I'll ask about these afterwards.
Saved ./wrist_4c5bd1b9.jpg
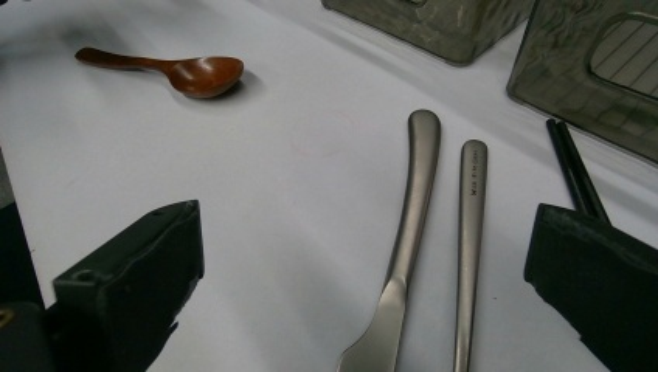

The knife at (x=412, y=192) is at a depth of 16.9 centimeters.
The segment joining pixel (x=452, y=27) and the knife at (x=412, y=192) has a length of 11.3 centimeters.
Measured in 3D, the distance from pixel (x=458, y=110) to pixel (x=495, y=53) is 6.1 centimeters.
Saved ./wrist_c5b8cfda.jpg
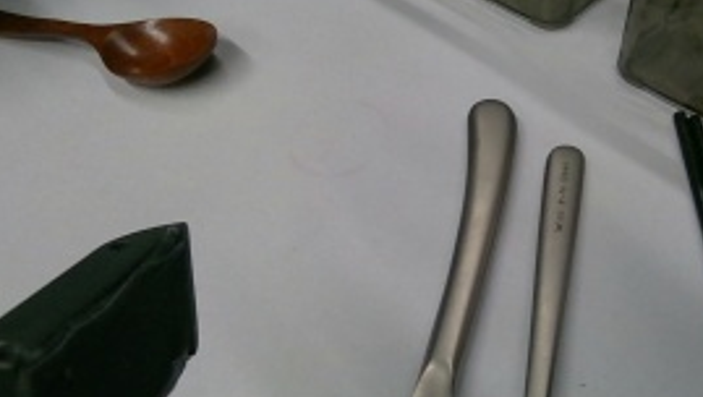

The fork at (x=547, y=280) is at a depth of 16.8 centimeters.
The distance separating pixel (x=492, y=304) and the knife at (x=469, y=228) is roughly 2.7 centimeters.
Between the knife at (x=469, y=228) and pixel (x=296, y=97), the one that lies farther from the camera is pixel (x=296, y=97).
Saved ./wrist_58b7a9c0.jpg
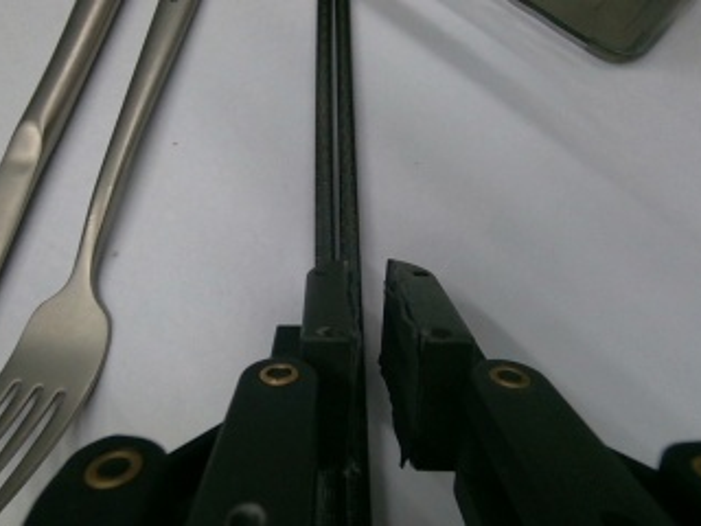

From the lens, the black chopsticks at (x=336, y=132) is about 13.4 centimeters away.
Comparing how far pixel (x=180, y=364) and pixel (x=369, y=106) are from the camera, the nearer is pixel (x=180, y=364).
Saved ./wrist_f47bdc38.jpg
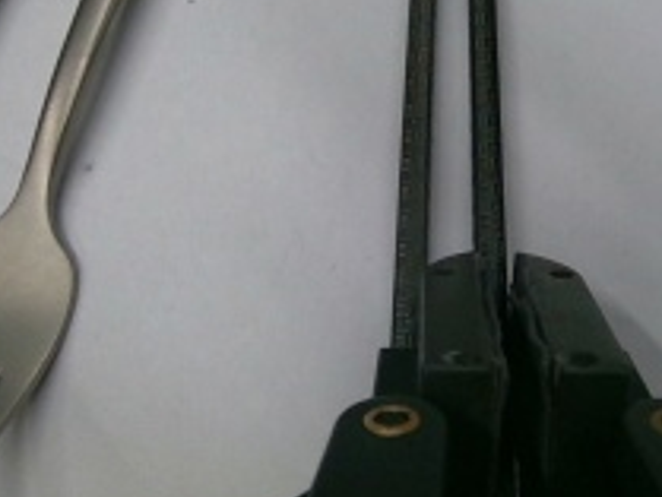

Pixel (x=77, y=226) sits 12.1 centimeters from the camera.
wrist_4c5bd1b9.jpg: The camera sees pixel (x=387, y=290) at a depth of 14.3 centimeters.
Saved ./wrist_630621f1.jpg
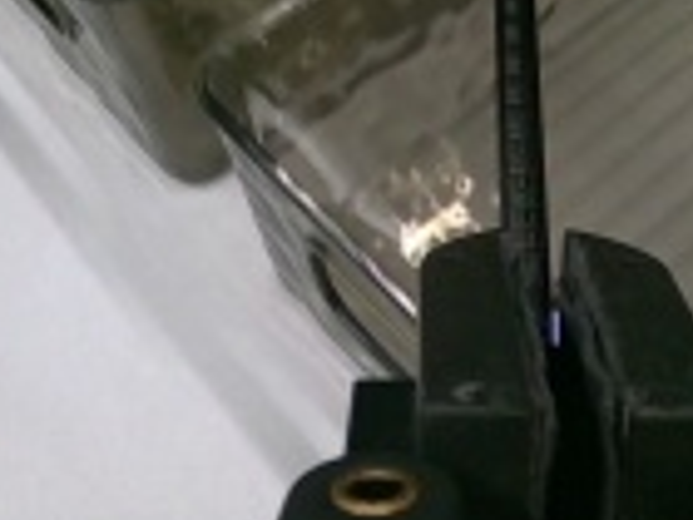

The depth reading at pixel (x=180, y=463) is 25.2 centimeters.
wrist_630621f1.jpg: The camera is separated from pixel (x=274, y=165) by 19.8 centimeters.
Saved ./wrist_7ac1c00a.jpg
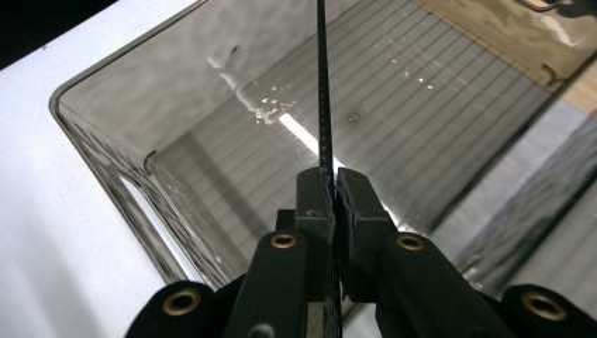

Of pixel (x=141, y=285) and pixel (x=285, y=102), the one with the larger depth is pixel (x=285, y=102).
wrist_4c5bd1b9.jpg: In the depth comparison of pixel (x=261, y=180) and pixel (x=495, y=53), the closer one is pixel (x=261, y=180).
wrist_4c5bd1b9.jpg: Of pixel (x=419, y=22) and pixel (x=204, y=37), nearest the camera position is pixel (x=419, y=22).
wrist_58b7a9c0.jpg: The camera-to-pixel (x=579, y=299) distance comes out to 12.2 centimeters.
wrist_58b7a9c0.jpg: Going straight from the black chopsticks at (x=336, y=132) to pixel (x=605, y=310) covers 8.3 centimeters.
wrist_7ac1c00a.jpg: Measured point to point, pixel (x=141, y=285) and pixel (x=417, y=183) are 18.0 centimeters apart.
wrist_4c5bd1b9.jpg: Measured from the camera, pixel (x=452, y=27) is 20.5 centimeters away.
